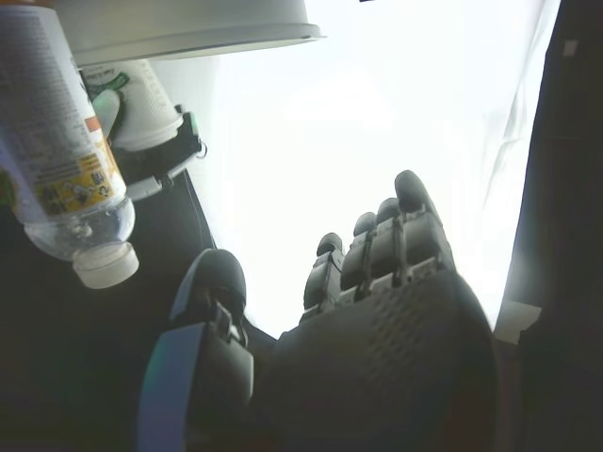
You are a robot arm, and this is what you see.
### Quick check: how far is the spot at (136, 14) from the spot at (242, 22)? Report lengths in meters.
about 0.073 m

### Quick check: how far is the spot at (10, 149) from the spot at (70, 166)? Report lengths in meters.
about 0.028 m

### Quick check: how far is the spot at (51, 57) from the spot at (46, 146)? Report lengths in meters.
about 0.048 m

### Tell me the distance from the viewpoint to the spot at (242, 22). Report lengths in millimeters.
about 211 mm

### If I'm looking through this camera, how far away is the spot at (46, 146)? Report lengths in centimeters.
about 15.9 cm

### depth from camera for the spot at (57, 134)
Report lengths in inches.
about 6.3 in

